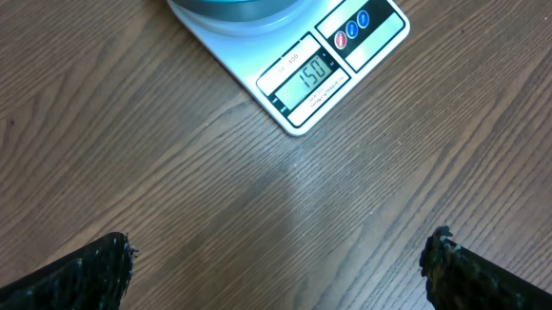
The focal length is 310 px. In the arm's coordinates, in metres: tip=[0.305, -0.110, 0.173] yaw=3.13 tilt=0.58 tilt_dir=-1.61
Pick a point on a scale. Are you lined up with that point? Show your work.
Scale: pixel (298, 54)
Going straight down, the gripper lands at: (279, 204)
Offset right in the picture ~ 0.015 m
Offset up in the picture ~ 0.129 m
Picture right, in the arm's axes = (cos(yaw), sin(yaw)) = (cos(3.13), sin(3.13)) = (-1.000, 0.012)
Picture up, in the arm's axes = (-sin(yaw), cos(yaw)) = (-0.012, -1.000)
Move = offset right * picture right + offset up * picture up = 0.015 * (-1.000, 0.012) + 0.129 * (-0.012, -1.000) = (-0.017, -0.129) m
Goal = tip + move = (0.305, -0.110) + (-0.017, -0.129) = (0.288, -0.239) m
Distance to move = sqrt((-0.017)**2 + (-0.129)**2) = 0.130 m
Lined up (within 0.02 m)? 0.130 >= 0.02, so no
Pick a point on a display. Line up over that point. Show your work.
Display: pixel (313, 72)
Going straight down, the gripper lands at: (279, 204)
Offset right in the picture ~ 0.029 m
Offset up in the picture ~ 0.114 m
Picture right, in the arm's axes = (cos(yaw), sin(yaw)) = (cos(3.13), sin(3.13)) = (-1.000, 0.012)
Picture up, in the arm's axes = (-sin(yaw), cos(yaw)) = (-0.012, -1.000)
Move = offset right * picture right + offset up * picture up = 0.029 * (-1.000, 0.012) + 0.114 * (-0.012, -1.000) = (-0.030, -0.114) m
Goal = tip + move = (0.305, -0.110) + (-0.030, -0.114) = (0.275, -0.224) m
Distance to move = sqrt((-0.030)**2 + (-0.114)**2) = 0.118 m
Lined up before the move (within 0.02 m)? 0.118 >= 0.02, so no
